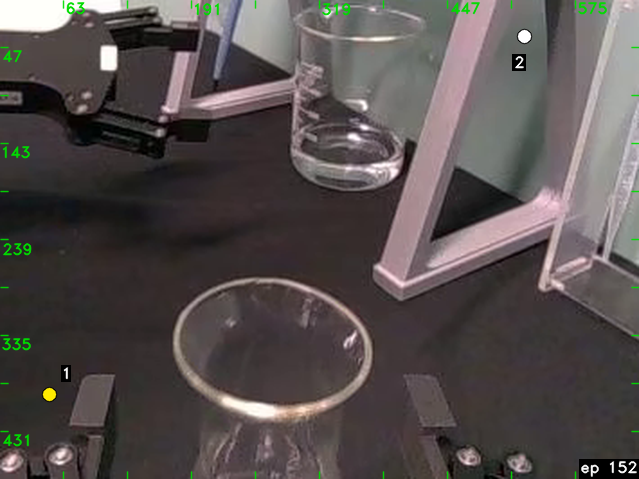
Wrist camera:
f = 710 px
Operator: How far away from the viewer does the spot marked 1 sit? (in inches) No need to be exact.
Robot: about 13 in
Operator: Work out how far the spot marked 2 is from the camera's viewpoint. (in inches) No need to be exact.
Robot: about 19 in
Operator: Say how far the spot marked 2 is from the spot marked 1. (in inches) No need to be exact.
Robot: about 15 in
